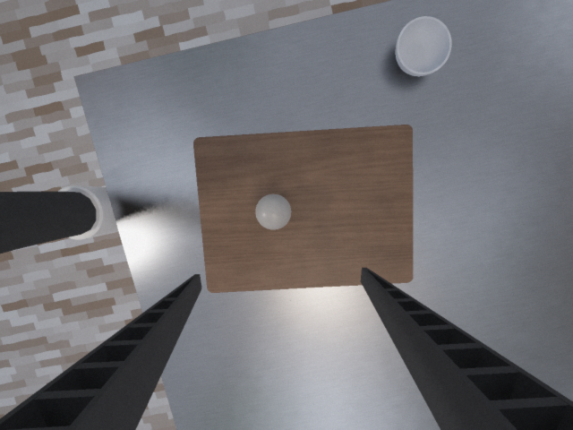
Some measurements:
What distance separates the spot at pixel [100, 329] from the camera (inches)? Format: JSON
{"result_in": 40.9}
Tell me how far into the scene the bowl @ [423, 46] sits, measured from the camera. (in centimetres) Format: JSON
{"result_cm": 33.7}
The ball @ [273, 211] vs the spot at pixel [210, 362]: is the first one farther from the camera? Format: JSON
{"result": false}
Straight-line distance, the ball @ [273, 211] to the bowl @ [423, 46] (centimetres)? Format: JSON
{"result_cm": 35.4}
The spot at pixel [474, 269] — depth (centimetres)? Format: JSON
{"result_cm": 37.4}
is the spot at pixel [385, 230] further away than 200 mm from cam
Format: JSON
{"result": true}
